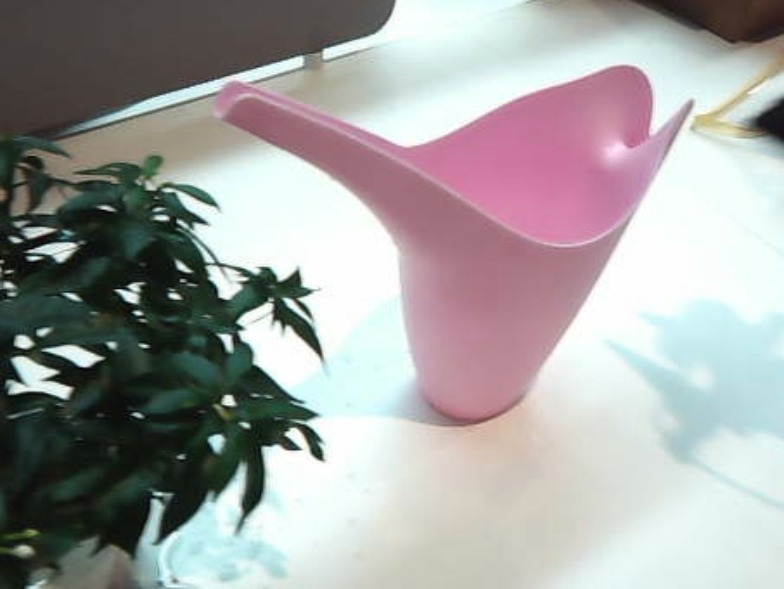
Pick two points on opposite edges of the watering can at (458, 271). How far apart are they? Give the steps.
Actual size ≈ 19.9 cm
Edges: (453, 132), (465, 417)
Size in the image = √((465 − 453)² + (417 − 132)²) = 285 px
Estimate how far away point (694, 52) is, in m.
0.948
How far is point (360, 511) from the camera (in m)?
0.530
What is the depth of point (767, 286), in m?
0.689
